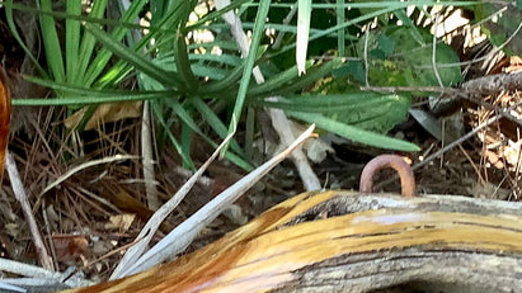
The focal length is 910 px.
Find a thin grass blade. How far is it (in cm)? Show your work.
Position in the image: (208, 212)
Endpoints: (120, 275), (313, 128)
Size in pixels = sqrt((313 - 120)^2 + (275 - 128)^2) = 243 px
Real size ≈ 13.1 cm
Depth = focal length * real size / size in pixels = 910 * 13.1 / 243 = 49.1 cm
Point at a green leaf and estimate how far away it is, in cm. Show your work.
Position in the image: (354, 132)
Endpoints: (287, 112), (418, 150)
Size in pixels = sqrt((418 - 287)^2 + (150 - 112)^2) = 136 px
Real size ≈ 8.2 cm
Depth = focal length * real size / size in pixels = 910 * 8.2 / 136 = 54.9 cm
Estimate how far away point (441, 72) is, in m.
0.593
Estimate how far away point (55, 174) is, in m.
0.642
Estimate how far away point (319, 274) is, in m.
0.361
